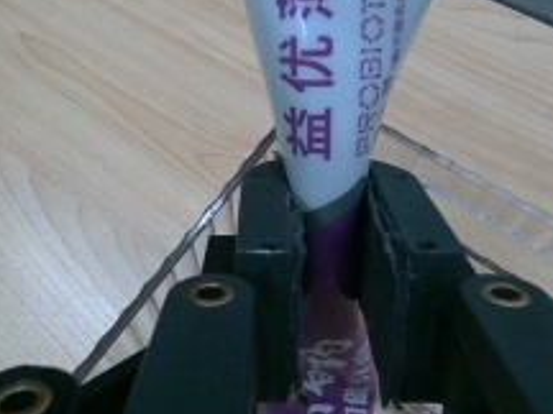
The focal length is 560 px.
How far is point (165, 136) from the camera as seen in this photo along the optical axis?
253mm

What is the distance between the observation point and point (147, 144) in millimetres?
250

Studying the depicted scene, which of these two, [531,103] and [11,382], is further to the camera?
[531,103]

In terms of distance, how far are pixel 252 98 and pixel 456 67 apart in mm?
109

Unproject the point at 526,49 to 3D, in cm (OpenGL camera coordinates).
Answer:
(13.5, 8.5, -29.5)

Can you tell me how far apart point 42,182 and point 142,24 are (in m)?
0.106

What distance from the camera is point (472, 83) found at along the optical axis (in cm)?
28.1

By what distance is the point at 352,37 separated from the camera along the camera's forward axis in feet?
0.236

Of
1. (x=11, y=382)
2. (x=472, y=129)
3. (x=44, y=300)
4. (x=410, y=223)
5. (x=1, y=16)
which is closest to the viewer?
(x=11, y=382)

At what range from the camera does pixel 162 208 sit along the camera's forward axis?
23.4 cm

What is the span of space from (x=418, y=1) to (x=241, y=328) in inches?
1.85

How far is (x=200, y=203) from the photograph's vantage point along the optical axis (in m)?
0.236

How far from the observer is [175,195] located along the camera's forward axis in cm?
23.8

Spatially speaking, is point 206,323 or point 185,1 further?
point 185,1

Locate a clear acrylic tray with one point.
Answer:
(515, 231)

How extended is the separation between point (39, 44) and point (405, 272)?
26.2cm

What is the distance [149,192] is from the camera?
0.238 m

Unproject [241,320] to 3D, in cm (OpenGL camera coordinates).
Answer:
(-0.4, -1.4, -6.8)
